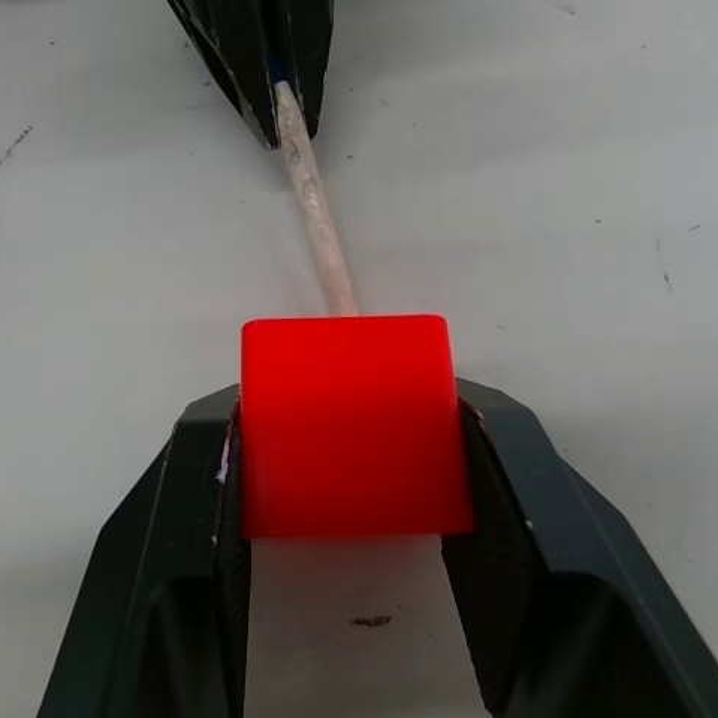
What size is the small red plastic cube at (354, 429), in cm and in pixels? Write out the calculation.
Real span ≈ 2.9 cm
Edge pixels: (350, 315), (358, 538)
Span in pixels = √((358 - 350)² + (538 - 315)²) = 223 px
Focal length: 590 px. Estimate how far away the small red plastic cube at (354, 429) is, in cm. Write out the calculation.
Depth = focal length × real span / span in pixels = 590 × 2.9 / 223 = 7.7 cm
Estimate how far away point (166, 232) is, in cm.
11.5
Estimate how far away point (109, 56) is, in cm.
13.2
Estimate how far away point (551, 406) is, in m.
0.10
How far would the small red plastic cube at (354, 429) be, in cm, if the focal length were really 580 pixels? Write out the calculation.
Depth = focal length × real span / span in pixels = 580 × 2.9 / 223 = 7.5 cm
